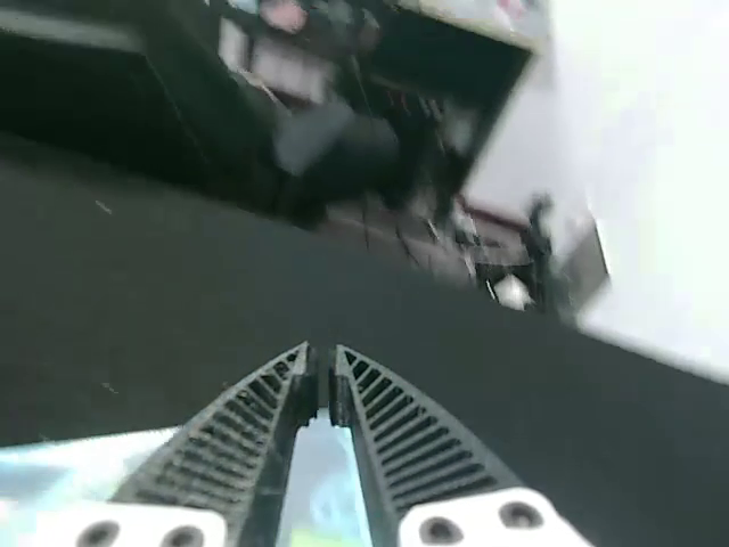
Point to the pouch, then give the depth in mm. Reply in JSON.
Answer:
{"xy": [322, 483], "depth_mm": 292}

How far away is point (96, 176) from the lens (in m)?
0.413

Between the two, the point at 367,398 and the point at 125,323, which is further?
the point at 125,323

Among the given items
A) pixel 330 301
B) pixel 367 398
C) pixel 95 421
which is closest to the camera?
pixel 367 398

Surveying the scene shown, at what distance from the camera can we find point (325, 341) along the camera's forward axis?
0.358 meters

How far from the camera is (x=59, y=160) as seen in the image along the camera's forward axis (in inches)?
16.36

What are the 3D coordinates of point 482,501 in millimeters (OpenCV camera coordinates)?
(19, 36, 80)

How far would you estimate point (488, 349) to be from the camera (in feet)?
1.264

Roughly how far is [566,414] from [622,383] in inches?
2.49

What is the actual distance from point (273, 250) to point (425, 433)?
31.6cm

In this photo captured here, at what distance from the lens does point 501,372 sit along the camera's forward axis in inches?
14.75

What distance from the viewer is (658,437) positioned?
0.368m

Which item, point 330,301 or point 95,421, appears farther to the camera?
point 330,301

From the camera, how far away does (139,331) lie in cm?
33.2

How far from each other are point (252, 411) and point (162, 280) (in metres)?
0.281

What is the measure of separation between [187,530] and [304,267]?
326 millimetres

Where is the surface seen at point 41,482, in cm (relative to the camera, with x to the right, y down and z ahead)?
(-15.9, 10.8, 26.1)

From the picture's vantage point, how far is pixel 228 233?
0.403 meters
